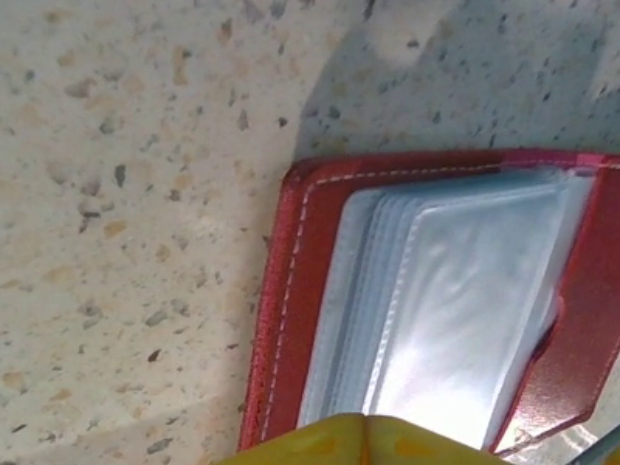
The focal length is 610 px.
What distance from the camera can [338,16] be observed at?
3.59 inches

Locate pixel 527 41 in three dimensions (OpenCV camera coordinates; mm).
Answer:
(45, -40, 122)

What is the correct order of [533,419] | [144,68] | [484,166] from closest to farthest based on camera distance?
[144,68] → [484,166] → [533,419]

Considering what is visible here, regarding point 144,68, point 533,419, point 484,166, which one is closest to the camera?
point 144,68

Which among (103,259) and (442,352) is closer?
(103,259)

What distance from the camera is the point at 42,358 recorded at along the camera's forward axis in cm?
8.7

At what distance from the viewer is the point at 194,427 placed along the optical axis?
4.37 inches

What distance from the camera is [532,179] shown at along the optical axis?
4.99 inches

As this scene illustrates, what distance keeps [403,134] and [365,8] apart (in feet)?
0.085

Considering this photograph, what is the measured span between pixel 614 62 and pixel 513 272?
0.205 feet

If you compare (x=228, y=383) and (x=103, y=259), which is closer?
(x=103, y=259)

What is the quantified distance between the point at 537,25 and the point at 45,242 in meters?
0.101

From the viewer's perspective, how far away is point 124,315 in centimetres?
9.2

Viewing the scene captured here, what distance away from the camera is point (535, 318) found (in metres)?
0.164

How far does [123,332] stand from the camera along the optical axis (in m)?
0.093

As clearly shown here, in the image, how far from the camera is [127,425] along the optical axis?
0.101 meters

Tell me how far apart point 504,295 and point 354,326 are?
4.3cm

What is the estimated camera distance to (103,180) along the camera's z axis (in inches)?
3.16

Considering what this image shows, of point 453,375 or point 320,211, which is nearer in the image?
point 320,211

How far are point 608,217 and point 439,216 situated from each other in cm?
8.5

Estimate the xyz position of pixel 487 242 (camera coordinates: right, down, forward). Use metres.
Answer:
(0.036, 0.002, 0.120)

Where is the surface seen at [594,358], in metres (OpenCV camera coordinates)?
(0.098, 0.043, 0.200)
